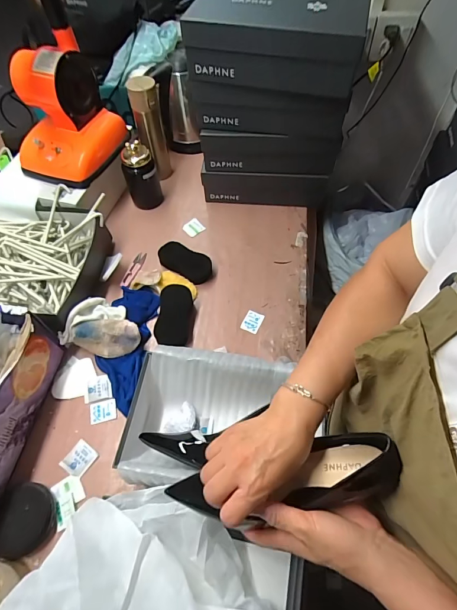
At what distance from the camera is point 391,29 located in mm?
711

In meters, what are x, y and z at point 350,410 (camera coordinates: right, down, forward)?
(0.142, 0.123, 0.397)

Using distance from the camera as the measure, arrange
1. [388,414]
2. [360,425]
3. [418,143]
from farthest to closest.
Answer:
[418,143], [360,425], [388,414]

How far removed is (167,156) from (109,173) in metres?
0.192

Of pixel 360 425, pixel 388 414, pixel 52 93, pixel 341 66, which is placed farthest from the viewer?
pixel 52 93

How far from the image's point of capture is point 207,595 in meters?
0.469

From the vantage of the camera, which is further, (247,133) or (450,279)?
(247,133)

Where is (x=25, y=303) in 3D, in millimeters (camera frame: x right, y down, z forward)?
(-388, -4, 660)

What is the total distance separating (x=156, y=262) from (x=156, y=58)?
56.2cm

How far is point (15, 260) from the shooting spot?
0.697 meters

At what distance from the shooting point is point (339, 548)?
30.2 centimetres

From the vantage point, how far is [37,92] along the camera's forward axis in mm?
680

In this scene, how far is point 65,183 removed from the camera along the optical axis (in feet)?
2.409

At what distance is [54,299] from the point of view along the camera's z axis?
66.7 centimetres

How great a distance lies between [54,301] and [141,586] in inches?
19.01

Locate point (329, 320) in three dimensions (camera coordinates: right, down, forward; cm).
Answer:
(11.4, 1.8, 38.4)

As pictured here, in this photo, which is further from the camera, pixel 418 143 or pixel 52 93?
pixel 418 143

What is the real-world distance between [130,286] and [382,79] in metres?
0.742

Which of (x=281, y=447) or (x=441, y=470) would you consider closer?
(x=441, y=470)

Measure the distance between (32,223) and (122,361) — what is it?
380mm

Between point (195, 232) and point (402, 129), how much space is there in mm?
632

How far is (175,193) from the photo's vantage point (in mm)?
893

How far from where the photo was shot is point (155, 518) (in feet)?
1.520
